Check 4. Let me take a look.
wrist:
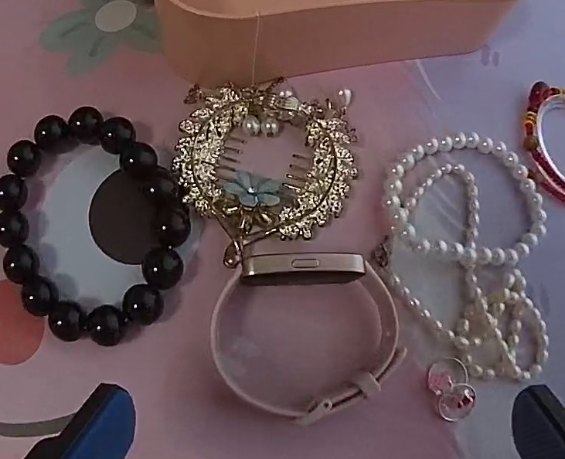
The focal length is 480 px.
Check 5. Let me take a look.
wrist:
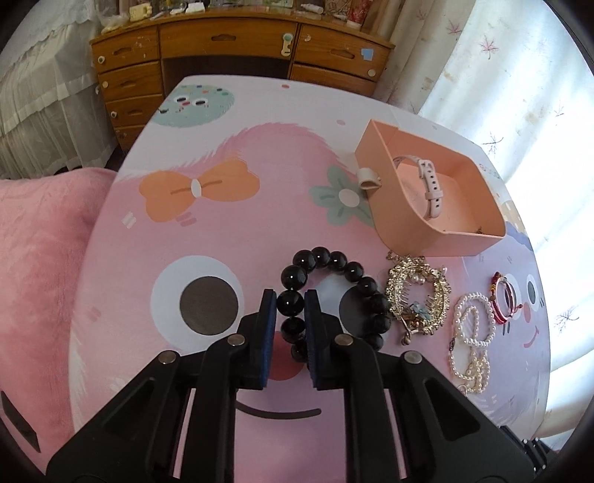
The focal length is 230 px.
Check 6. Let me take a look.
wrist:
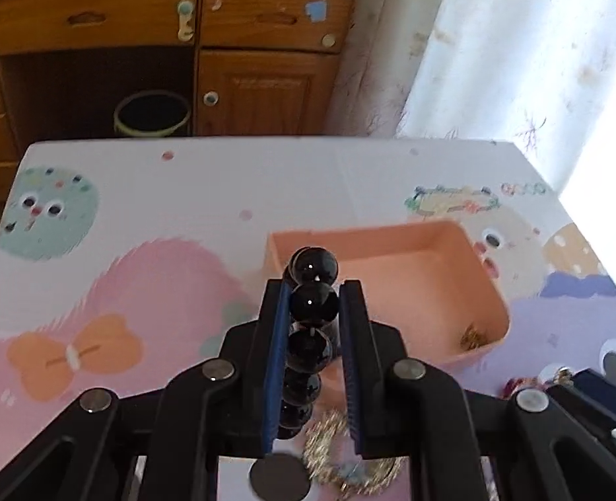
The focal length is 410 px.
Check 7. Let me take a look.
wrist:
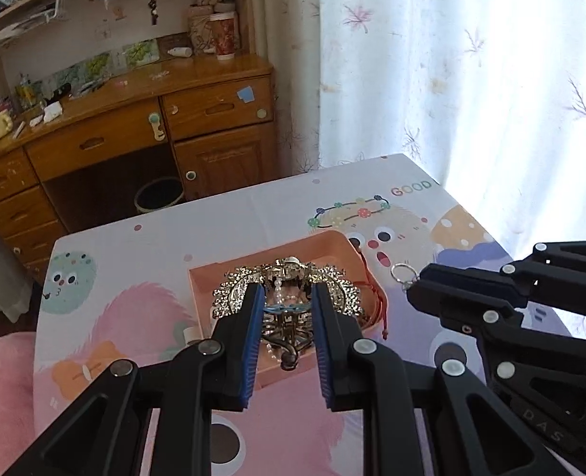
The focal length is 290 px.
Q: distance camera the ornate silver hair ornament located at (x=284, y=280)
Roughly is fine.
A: Approximately 148 millimetres
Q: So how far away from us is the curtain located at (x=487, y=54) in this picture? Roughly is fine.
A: Approximately 278 millimetres
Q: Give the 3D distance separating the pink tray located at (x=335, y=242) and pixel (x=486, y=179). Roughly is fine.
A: Approximately 250 millimetres
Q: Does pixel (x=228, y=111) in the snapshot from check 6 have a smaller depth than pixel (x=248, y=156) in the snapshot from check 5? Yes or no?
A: No
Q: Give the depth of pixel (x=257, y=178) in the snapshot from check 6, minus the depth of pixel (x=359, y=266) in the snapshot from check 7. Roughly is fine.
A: 99 millimetres
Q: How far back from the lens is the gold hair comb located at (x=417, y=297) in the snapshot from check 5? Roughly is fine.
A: Approximately 170 millimetres
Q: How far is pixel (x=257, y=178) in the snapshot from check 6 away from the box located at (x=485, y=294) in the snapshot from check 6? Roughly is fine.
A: Approximately 249 millimetres
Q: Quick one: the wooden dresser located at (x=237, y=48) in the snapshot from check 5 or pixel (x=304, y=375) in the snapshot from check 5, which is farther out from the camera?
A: The wooden dresser located at (x=237, y=48) in the snapshot from check 5
